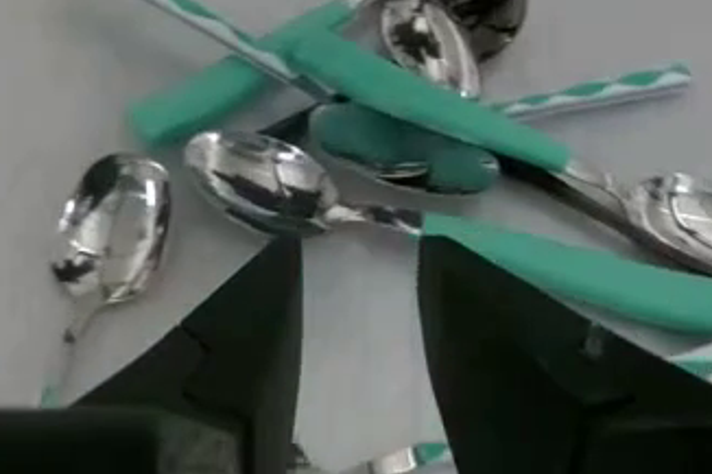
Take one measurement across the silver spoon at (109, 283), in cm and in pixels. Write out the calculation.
Physical size ~ 2.9 cm
Opposite edges: (54, 272), (143, 291)
Size in pixels = sqrt((143 - 54)**2 + (291 - 272)**2) = 91 px
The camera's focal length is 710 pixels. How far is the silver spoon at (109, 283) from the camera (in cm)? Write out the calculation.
Distance from the camera = focal length * physical size / size in pixels = 710 * 2.9 / 91 = 22.6 cm
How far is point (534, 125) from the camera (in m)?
0.287
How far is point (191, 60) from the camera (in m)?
0.292
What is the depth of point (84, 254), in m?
0.221
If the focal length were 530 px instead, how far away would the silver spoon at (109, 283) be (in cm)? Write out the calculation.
Distance from the camera = focal length * physical size / size in pixels = 530 * 2.9 / 91 = 16.9 cm
